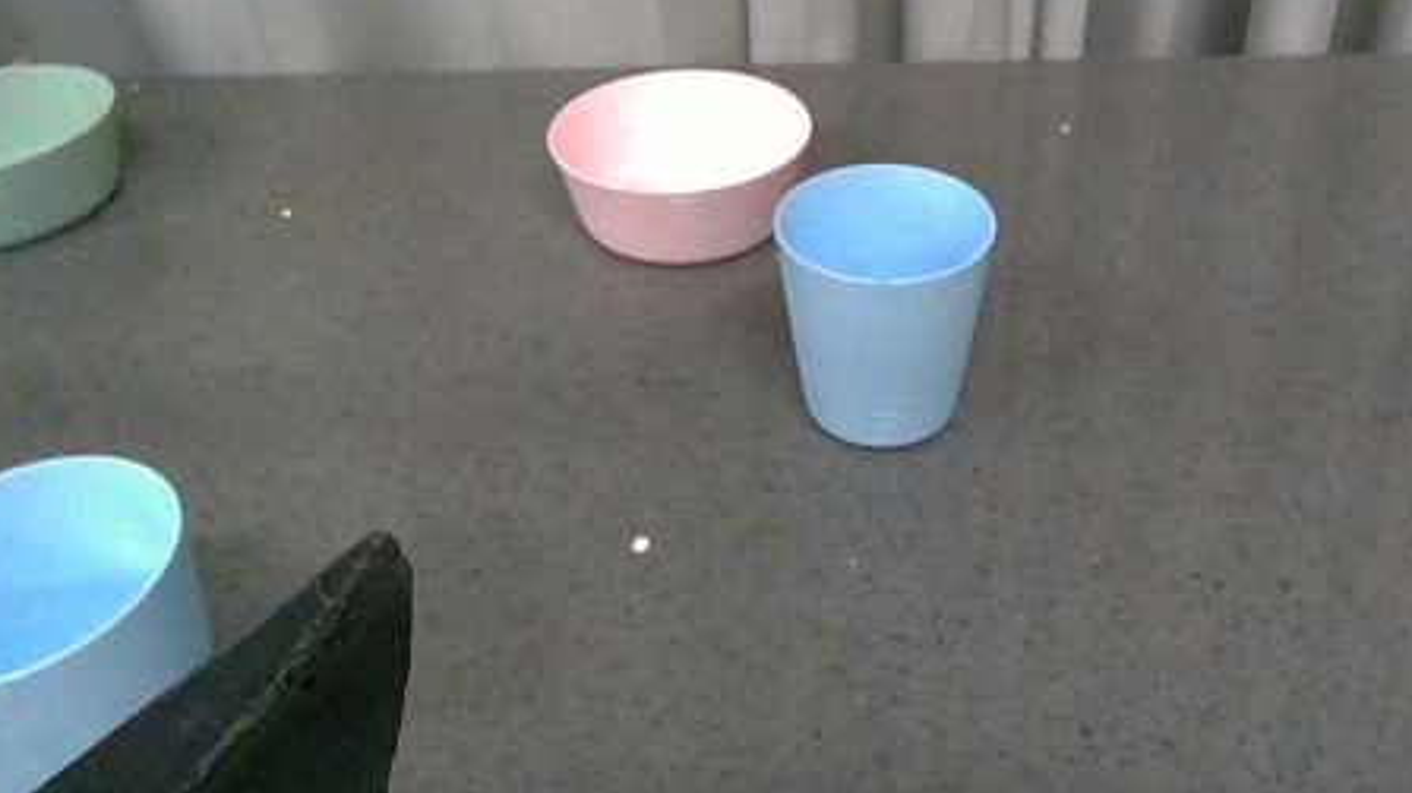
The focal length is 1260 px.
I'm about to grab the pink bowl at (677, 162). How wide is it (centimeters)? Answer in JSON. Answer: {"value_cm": 11.2}
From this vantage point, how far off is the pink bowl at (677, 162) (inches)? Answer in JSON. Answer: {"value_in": 24.4}
